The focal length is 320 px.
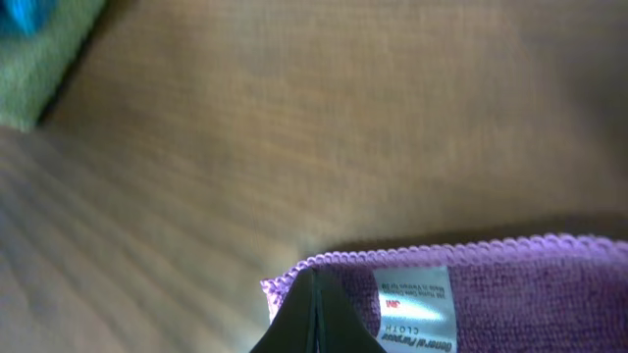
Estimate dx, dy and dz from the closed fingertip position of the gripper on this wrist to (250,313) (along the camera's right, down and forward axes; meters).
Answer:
(-0.021, 0.013, 0.015)

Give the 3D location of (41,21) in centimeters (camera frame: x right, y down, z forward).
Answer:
(-14.1, -8.1, 16.5)

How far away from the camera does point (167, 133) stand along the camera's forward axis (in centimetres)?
14.6

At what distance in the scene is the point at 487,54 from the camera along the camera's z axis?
0.10 m

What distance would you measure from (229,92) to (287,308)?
10.1 centimetres

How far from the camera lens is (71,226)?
15.4 centimetres

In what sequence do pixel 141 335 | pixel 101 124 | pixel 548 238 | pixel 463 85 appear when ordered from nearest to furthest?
pixel 548 238 < pixel 463 85 < pixel 141 335 < pixel 101 124

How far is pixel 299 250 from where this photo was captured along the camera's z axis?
0.357 feet

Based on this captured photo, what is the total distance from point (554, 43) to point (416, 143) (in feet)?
0.17

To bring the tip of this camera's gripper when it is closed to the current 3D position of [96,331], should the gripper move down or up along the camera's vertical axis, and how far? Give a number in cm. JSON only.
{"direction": "down", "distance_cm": 3.1}

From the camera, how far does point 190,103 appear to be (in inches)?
5.73

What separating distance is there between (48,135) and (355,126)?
18.0cm

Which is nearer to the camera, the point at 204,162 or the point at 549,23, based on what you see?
the point at 549,23

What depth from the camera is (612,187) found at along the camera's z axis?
0.270ft

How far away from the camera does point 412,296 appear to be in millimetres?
90

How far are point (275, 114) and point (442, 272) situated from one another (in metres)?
0.08

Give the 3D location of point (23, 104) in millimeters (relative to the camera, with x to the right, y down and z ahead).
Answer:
(-160, -39, 175)

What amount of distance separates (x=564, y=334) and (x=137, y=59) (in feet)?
0.68

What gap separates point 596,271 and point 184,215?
0.13 m

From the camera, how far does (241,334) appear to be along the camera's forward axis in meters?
0.11

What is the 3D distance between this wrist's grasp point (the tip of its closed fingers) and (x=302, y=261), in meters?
0.01

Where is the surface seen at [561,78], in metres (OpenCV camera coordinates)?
(0.074, -0.028, 0.093)

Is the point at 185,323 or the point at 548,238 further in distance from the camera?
the point at 185,323

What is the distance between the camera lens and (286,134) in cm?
12.3

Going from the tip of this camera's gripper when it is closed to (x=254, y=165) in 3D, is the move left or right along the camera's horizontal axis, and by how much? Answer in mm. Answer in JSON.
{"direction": "left", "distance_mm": 22}

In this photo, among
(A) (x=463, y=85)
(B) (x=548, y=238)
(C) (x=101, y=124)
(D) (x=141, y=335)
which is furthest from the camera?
(C) (x=101, y=124)

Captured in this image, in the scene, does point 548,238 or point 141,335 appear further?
point 141,335
